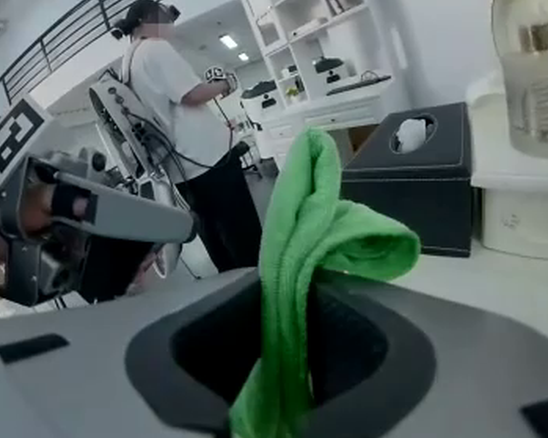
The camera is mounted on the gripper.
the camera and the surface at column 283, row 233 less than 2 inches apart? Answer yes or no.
no

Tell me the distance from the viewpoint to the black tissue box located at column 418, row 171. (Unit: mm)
174 millimetres

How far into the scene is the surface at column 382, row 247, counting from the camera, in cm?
10.7 centimetres

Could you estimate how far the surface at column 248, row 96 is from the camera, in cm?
226.7 centimetres

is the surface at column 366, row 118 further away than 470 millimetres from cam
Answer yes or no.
yes

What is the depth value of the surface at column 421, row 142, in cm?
21.2 centimetres

